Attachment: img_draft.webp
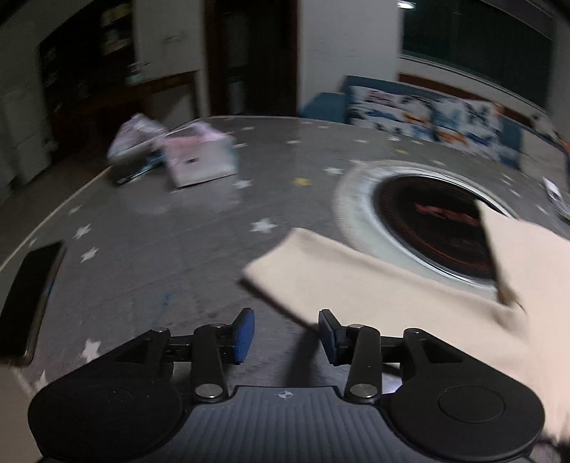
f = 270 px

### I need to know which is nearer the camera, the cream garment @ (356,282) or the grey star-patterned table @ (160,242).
The cream garment is nearer the lens.

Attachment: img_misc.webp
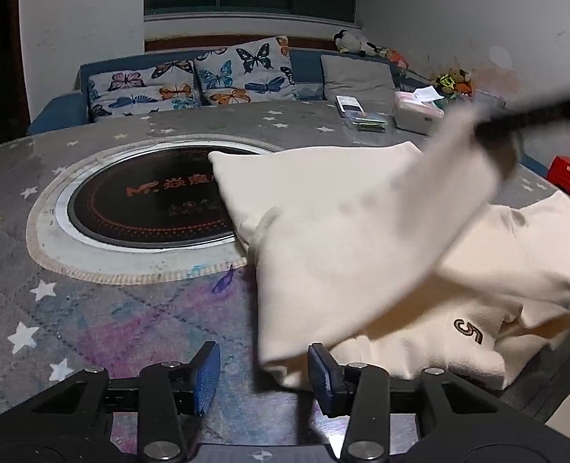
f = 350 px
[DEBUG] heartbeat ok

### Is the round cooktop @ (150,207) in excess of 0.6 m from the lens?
Nope

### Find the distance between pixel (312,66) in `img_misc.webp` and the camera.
Depth: 2.244 m.

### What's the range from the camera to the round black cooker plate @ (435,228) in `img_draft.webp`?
0.276 m.

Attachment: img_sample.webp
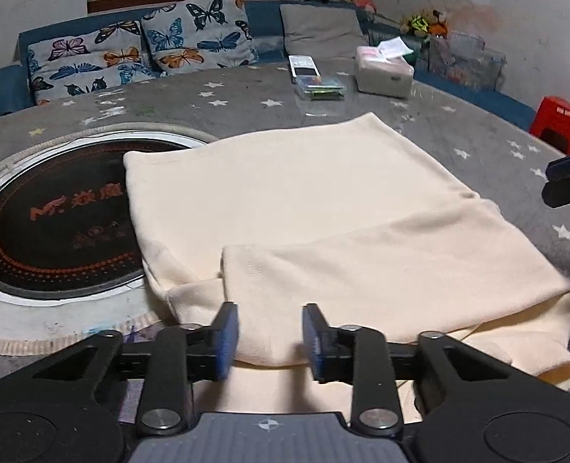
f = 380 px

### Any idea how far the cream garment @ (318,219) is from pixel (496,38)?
I'd say 2.293 m.

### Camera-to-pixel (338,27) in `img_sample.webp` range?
Close to 2.216 m.

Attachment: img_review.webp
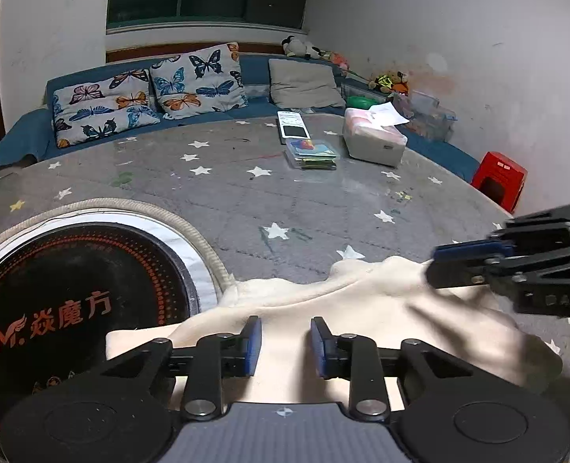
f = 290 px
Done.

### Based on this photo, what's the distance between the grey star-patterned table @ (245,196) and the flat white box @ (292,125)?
I'd say 0.243 m.

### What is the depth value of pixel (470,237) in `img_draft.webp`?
The depth is 0.264 m.

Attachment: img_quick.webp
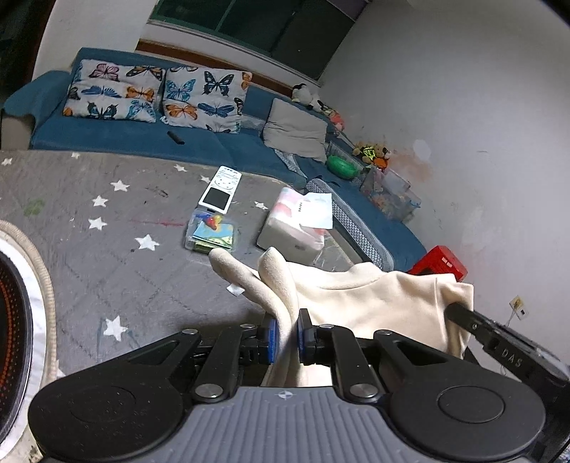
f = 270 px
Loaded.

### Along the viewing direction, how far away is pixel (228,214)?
The camera is 0.405 m from pixel (228,214).

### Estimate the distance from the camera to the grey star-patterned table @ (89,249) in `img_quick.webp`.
Somewhere near 0.233 m.

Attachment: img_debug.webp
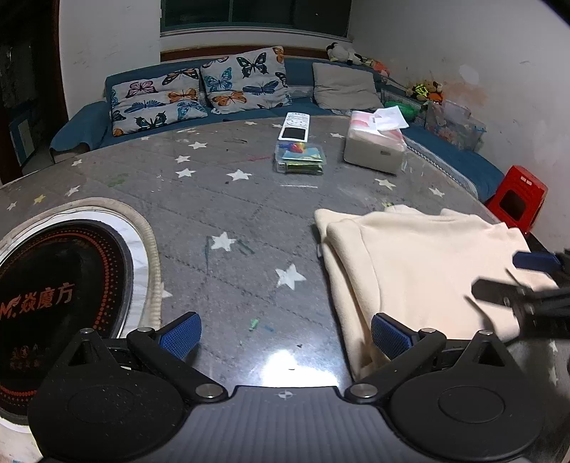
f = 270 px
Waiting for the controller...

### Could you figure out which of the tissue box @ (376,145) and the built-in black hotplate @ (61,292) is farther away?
the tissue box

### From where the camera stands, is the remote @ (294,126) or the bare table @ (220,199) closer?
The bare table, by the look of it.

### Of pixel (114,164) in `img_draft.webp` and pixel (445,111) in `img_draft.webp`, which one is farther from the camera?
I'd go with pixel (445,111) in `img_draft.webp`.

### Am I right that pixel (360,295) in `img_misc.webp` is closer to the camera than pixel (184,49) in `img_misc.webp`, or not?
Yep

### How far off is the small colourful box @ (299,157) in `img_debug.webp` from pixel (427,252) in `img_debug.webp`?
Straight line: 0.198 m.

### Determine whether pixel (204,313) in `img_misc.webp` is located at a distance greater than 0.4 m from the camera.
Nope

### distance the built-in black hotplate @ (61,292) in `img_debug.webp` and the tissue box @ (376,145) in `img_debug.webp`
Around 0.416 m.

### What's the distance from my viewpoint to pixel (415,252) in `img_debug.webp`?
Roughly 0.214 m.

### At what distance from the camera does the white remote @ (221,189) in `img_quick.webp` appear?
I'd say 0.426 m.

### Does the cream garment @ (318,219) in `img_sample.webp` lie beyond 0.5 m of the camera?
Nope

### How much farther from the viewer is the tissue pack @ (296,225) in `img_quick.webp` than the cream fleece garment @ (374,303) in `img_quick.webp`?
0.138 m farther.

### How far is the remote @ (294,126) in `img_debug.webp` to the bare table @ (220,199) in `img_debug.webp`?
I'd say 0.236 m.

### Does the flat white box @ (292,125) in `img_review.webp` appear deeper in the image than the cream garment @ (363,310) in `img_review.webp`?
Yep

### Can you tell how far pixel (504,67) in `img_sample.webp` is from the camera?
1.828 m or so.

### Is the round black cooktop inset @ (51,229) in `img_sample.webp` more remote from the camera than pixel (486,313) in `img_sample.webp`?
Yep

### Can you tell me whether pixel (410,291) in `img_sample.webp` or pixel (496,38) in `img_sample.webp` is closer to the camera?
Pixel (410,291) in `img_sample.webp`, by the look of it.

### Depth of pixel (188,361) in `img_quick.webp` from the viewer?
Approximately 0.076 m.

